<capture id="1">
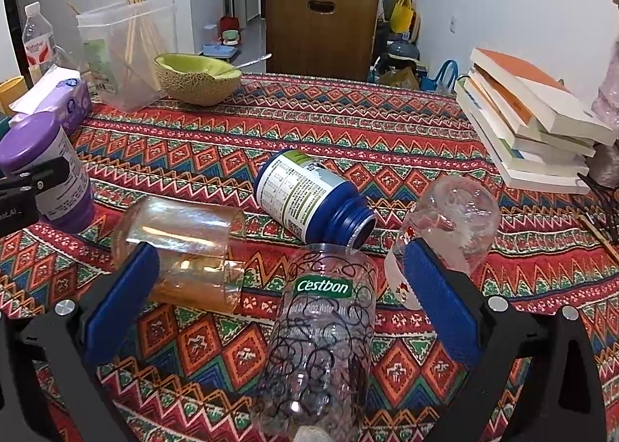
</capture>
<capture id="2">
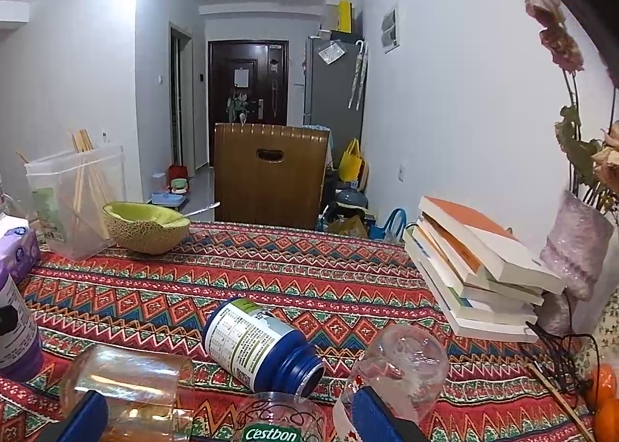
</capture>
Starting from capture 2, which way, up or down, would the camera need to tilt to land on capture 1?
down
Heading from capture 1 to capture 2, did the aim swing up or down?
up
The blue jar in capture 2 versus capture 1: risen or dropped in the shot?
dropped
